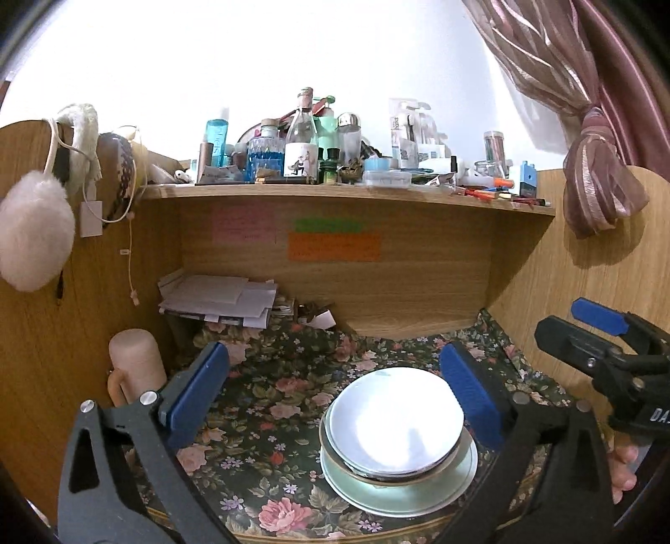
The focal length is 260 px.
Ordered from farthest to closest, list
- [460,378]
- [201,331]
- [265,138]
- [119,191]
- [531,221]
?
[531,221]
[201,331]
[265,138]
[119,191]
[460,378]

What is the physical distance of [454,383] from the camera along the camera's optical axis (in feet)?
0.30

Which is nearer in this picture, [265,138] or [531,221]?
[265,138]

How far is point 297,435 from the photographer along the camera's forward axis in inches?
12.00

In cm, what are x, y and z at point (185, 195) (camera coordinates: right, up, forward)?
(-21.0, 10.4, 31.0)

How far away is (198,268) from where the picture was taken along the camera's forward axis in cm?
54.1

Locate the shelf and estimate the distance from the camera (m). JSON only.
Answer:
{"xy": [347, 193], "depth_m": 0.331}

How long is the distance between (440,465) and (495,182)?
451 millimetres

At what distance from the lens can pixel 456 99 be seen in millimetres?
518

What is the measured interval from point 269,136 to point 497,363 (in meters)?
0.64

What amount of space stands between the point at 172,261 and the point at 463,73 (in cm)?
89.0

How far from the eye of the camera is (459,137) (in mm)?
544

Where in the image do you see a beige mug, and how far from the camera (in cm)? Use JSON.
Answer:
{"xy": [134, 368], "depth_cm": 24.8}

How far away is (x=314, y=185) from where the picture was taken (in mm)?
323

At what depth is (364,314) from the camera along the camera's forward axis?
0.60 metres

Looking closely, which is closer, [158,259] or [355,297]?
[158,259]

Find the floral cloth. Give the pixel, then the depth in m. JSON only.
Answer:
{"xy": [268, 398], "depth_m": 0.387}

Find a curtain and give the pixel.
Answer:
(599, 180)

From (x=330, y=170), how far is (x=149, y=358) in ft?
1.25

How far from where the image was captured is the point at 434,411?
10.01 inches

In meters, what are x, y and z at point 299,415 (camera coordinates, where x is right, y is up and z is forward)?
(-0.055, -0.227, 0.353)
